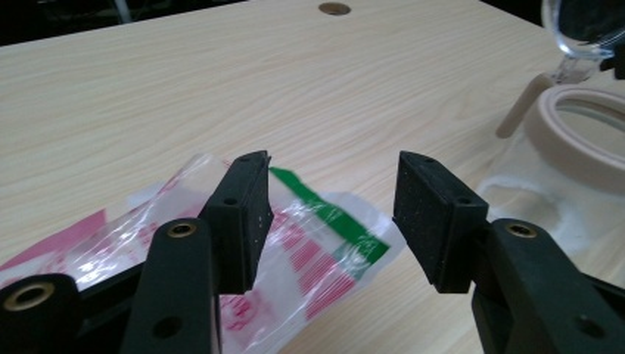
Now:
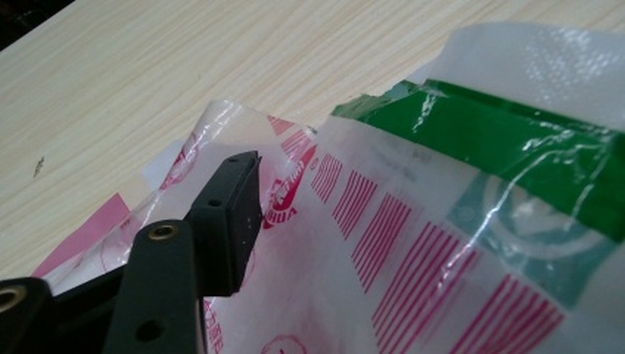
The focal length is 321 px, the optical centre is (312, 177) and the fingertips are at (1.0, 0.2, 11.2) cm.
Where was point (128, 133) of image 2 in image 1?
[87, 169]
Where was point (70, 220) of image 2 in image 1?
[14, 232]
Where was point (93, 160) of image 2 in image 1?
[46, 185]
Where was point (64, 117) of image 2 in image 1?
[10, 143]
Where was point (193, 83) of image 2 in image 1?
[151, 144]
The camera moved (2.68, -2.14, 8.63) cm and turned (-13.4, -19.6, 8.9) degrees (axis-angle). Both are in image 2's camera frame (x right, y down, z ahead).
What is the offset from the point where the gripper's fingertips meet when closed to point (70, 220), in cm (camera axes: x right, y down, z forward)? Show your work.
In image 1: (14, 232)
Lens distortion: small
With the camera's turn undone = (14, 232) rotated by (13.4, 19.6, -8.9) degrees = (181, 181)
Disparity in x = 181 − 70 = 111 px
Pixels from centre = 181 − 312 = -131 px
Depth = (focal length × move right − pixels from centre × move ahead) / disparity = (321 × 2.68 − (-131) × 8.63) / 111 = (860.28 − (-1130.53)) / 111 = 1990.81 / 111 = 17.9 cm
Right of the camera ≈ -13.7 cm
Down from the camera ≈ 2.4 cm
From the fingertips = (right, down, depth) − fingertips = (-13.7, 2.4, 17.9) − (1.0, 0.2, 11.2) = (-14.7, 2.2, 6.7) cm
Between the fingers? no
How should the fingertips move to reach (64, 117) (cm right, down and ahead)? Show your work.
In image 1: (10, 143)
Lens distortion: small
With the camera's turn undone = (10, 143) rotated by (13.4, 19.6, -8.9) degrees = (159, 111)
Disparity in x = 159 − 64 = 95 px
Pixels from centre = 159 − 312 = -153 px
Depth = (focal length × move right − pixels from centre × move ahead) / disparity = (321 × 2.68 − (-153) × 8.63) / 95 = (860.28 − (-1320.39)) / 95 = 2180.67 / 95 = 23.0 cm
Right of the camera ≈ -18.0 cm
Down from the camera ≈ -4.3 cm
From the fingertips = (right, down, depth) − fingertips = (-18.0, -4.3, 23.0) − (1.0, 0.2, 11.2) = (-19.0, -4.5, 11.8) cm
Between the fingers? no
